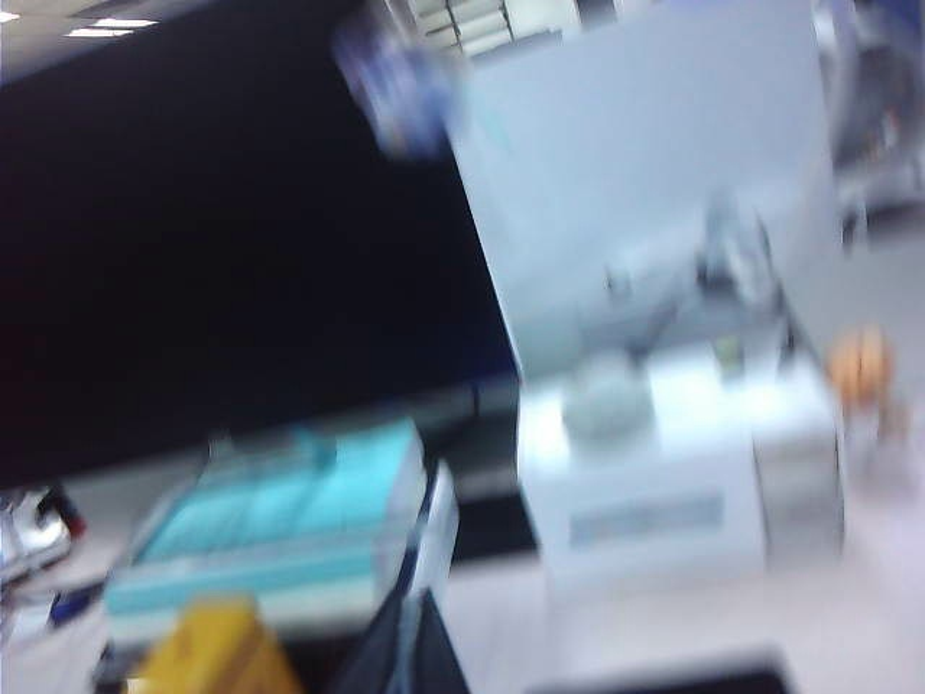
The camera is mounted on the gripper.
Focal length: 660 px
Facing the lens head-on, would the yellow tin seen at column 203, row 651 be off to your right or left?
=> right
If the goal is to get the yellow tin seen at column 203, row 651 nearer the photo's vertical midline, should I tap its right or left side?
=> left
